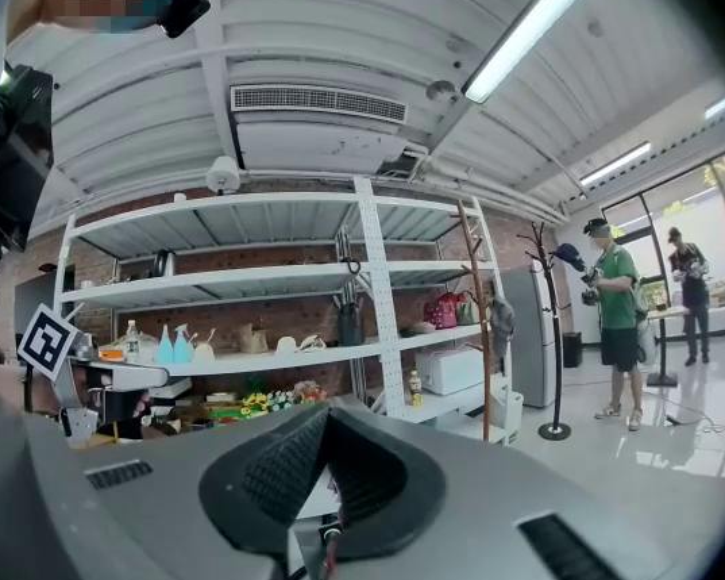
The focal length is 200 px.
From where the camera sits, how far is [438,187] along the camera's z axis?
83.00 inches

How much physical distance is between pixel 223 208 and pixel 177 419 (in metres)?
1.243

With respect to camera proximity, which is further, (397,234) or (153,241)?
(397,234)

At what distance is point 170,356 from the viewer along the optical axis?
2.328 ft

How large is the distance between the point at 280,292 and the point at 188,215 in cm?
79.1

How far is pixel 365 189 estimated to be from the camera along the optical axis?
3.850 feet

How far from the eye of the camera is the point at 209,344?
1.251 meters

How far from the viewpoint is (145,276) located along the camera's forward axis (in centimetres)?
77.3

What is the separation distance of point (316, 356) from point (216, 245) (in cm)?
119.7

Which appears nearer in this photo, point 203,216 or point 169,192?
point 203,216

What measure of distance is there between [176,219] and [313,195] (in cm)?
85.1

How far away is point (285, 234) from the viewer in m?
1.445

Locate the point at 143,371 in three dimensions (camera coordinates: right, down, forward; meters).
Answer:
(-0.275, 0.100, 0.161)

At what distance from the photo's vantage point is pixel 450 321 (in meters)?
1.343

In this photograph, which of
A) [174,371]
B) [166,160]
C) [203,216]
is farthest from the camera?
[166,160]

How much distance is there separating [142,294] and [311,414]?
1289 millimetres

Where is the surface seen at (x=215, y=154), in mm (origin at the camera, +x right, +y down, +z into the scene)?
(-1354, -1348, 1491)

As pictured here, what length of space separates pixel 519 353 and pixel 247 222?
280.3 centimetres

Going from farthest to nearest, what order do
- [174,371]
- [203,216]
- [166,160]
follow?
[166,160] → [203,216] → [174,371]

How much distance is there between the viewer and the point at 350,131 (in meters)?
1.386

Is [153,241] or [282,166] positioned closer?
[153,241]

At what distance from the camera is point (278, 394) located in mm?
1034

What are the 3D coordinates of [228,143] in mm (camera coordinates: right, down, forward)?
(-1033, -1225, 1277)
